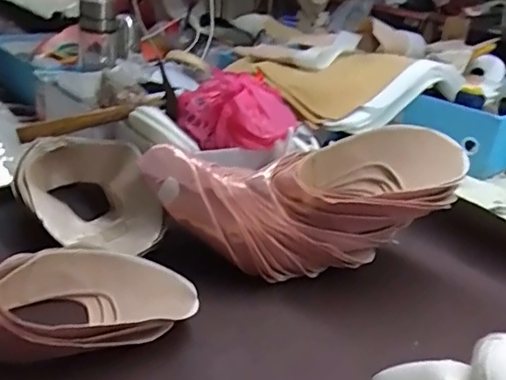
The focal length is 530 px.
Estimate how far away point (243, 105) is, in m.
0.77
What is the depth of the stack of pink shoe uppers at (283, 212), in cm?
63.3
